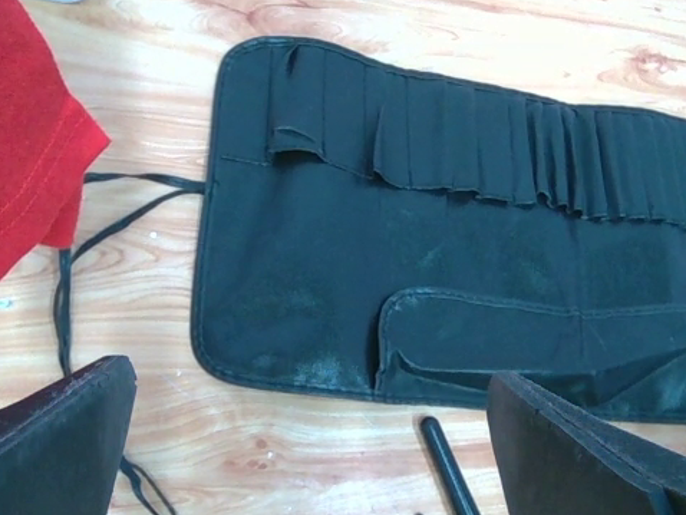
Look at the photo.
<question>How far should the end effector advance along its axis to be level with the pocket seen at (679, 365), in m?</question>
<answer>approx. 0.140m</answer>
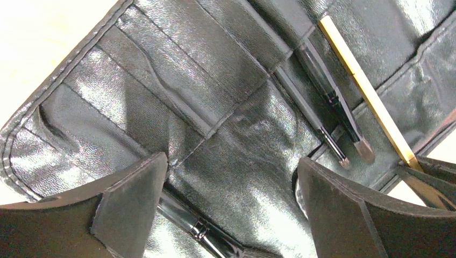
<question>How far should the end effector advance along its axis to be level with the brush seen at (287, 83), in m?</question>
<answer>approx. 0.040m</answer>
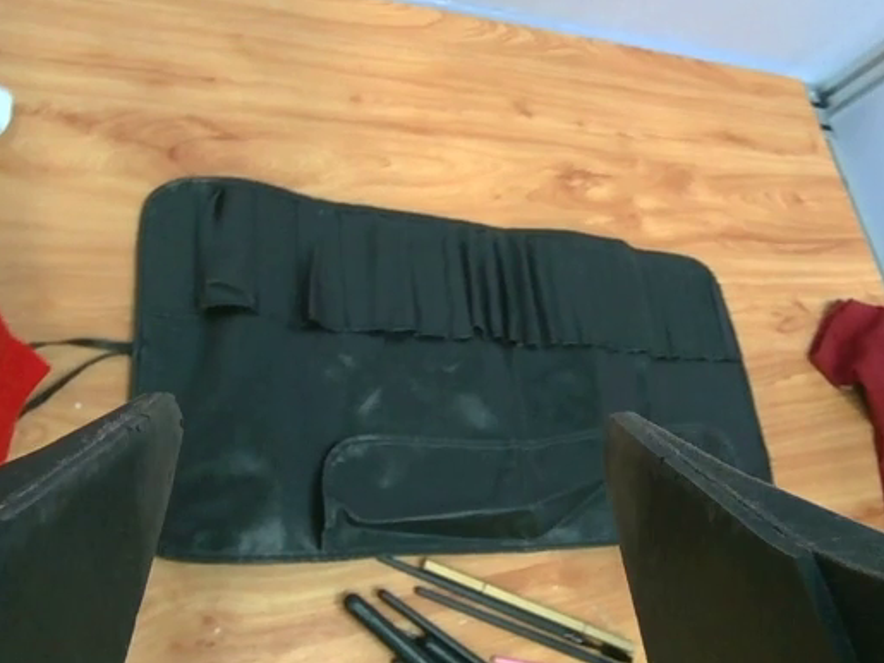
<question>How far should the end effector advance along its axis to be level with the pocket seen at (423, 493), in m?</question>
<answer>approx. 0.124m</answer>
